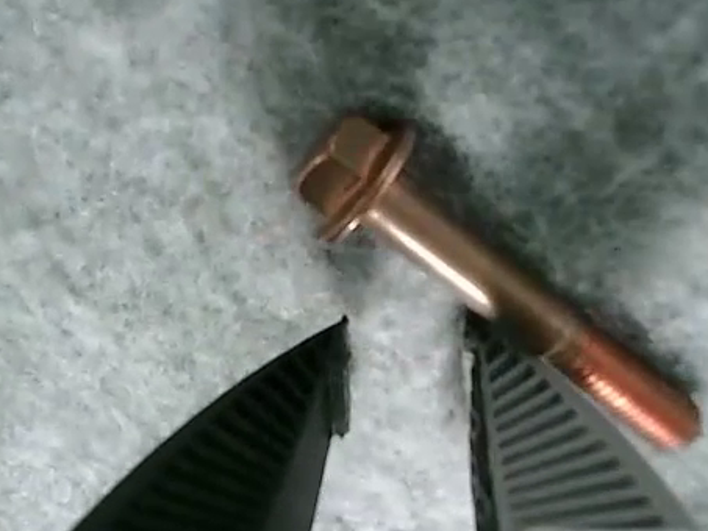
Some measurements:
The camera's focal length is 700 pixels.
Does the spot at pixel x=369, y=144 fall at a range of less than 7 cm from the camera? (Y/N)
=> N
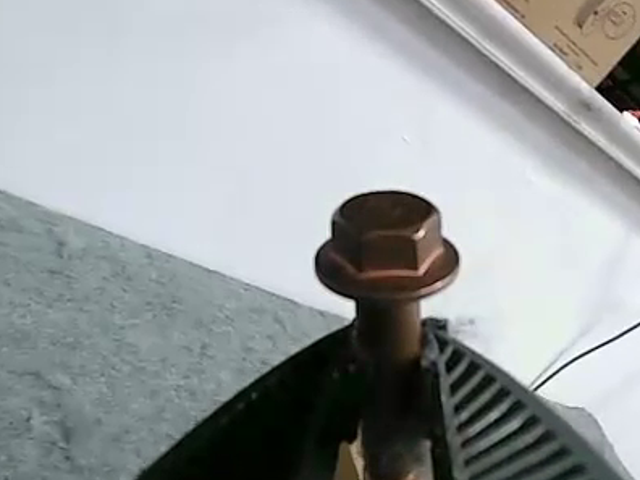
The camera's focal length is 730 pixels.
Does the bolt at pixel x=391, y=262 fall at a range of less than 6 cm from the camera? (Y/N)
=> N
